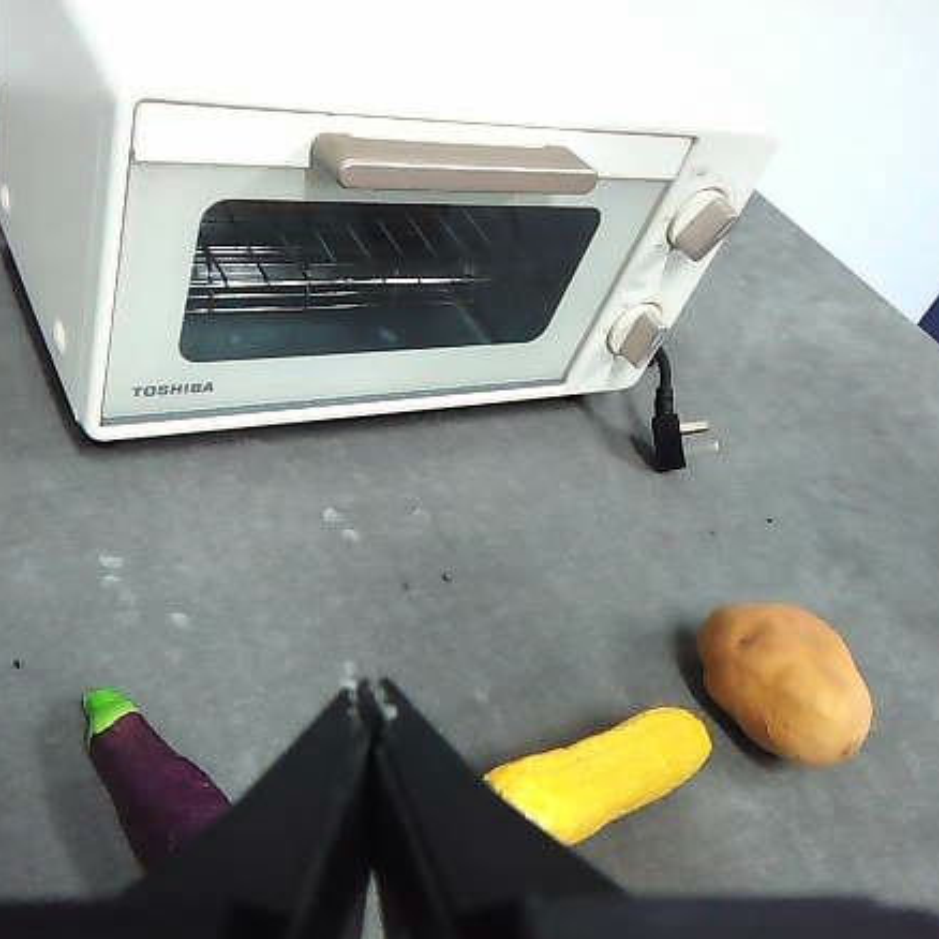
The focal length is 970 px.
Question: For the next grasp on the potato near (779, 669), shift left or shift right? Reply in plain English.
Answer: With respect to the fingers, the potato near (779, 669) is located on the right.

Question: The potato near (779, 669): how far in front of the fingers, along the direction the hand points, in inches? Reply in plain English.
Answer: For the fingertips to be even with the potato near (779, 669), the arm must advance 12.0 inches.

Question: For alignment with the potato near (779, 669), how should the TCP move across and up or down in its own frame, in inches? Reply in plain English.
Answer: Aligning the claw with the potato near (779, 669) in the end effector's frame takes 7.6 inches to the right and 6.3 inches down.

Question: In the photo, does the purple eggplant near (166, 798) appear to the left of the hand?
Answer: yes

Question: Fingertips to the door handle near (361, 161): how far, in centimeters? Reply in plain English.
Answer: Distance from the claw tips to the door handle near (361, 161) is estimated at 31.9 centimeters.

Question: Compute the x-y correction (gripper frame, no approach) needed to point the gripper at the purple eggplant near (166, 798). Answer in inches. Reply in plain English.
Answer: The sideways and vertical offset from the gripper's axis to the purple eggplant near (166, 798) is 3.0 inches to the left and 6.0 inches down.

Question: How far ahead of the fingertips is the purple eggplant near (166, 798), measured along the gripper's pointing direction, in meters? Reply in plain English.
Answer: The forward offset of the purple eggplant near (166, 798) from the gripper's fingertips along the approach axis is 0.194 meters.

